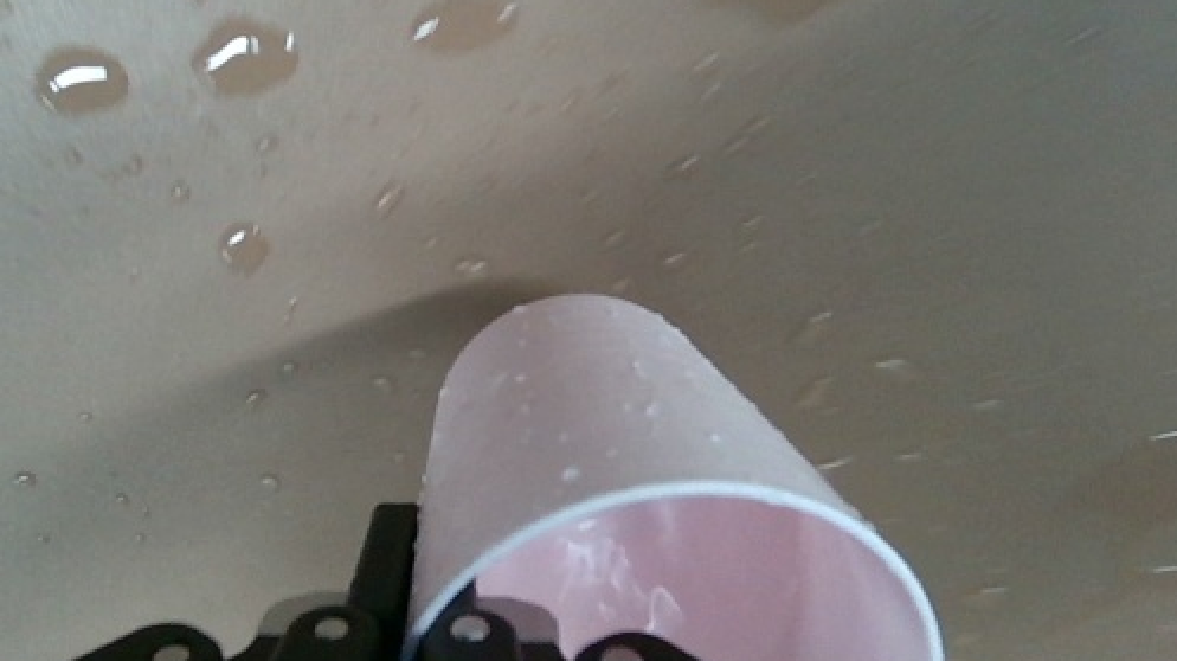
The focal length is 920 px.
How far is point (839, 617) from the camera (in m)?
0.145
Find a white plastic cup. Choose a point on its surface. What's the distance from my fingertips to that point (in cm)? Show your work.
Where the fingertips would meet: pixel (423, 594), depth ≈ 16.4 cm
White plastic cup: pixel (607, 484), depth ≈ 11.5 cm
Ahead = object depth - fingertip depth = 11.5 - 16.4 = -4.9 cm
Right of the fingertips ≈ 2.6 cm
Down from the fingertips ≈ -3.3 cm
Straight-line distance = sqrt(ahead^2 + right^2 + down^2) = sqrt((-4.9)^2 + 2.6^2 + (-3.3)^2) = 6.5 cm
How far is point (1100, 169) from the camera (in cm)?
21.0
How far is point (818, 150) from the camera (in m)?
0.207
